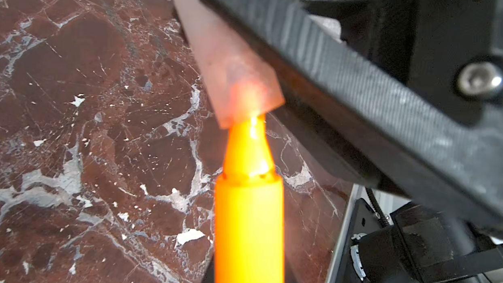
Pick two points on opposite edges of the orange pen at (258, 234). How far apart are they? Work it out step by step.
Actual size ≈ 1.5 cm
Opposite edges: (215, 234), (283, 234)
Apparent size = 283 - 215 = 68 px
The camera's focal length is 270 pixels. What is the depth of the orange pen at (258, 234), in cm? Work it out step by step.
Depth = focal length · actual size / apparent size = 270 · 1.5 / 68 = 6.0 cm
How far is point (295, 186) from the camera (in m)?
0.377
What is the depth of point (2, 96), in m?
0.221
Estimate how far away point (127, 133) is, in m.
0.269
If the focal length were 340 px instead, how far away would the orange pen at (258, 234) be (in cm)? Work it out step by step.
Depth = focal length · actual size / apparent size = 340 · 1.5 / 68 = 7.5 cm
